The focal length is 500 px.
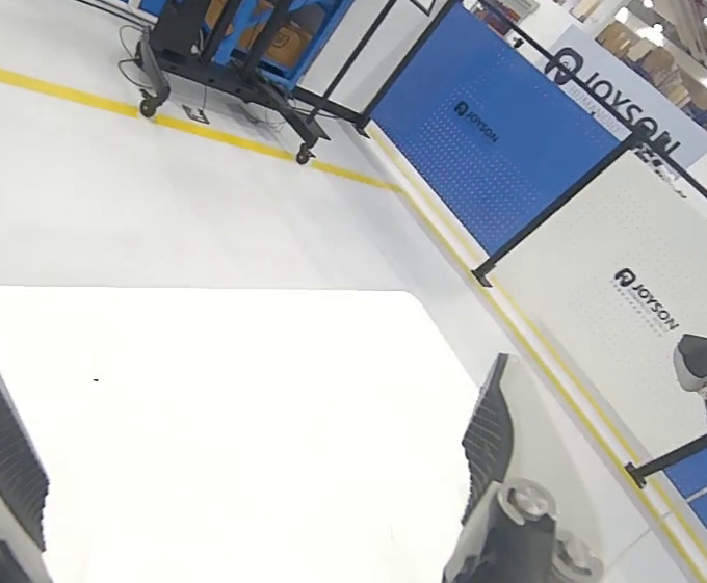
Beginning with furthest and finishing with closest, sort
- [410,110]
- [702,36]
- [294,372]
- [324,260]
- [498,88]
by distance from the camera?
1. [702,36]
2. [410,110]
3. [498,88]
4. [324,260]
5. [294,372]

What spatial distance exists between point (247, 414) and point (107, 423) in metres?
0.13

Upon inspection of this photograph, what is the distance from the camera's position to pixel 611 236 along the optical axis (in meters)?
3.12

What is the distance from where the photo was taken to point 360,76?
3.82 m

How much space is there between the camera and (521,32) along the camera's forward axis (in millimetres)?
3444

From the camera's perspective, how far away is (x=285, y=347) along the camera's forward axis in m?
0.53

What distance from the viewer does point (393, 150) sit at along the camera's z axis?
13.164 ft

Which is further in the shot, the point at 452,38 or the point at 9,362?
the point at 452,38

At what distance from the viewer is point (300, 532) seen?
389 millimetres

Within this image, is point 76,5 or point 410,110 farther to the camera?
point 410,110

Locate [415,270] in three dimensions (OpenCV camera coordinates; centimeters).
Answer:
(34.0, -11.4, 294.6)

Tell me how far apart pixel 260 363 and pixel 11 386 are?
23.5 centimetres

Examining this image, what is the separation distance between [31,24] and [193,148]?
86.1cm

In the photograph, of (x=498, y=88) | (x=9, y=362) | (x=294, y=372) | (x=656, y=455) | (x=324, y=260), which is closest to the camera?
(x=9, y=362)

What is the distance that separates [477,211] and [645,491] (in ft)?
6.46

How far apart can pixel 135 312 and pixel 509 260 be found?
10.892 ft

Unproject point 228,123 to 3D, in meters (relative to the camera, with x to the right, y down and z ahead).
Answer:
(-0.645, -0.877, 2.577)

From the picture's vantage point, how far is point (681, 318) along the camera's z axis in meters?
2.88

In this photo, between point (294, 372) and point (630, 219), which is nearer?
point (294, 372)

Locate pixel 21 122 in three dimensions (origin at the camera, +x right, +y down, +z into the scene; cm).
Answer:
(-111.7, -59.0, 154.1)

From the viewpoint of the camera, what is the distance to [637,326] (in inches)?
117.98

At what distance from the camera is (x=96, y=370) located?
13.80 inches

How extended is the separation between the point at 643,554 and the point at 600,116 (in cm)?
239.5
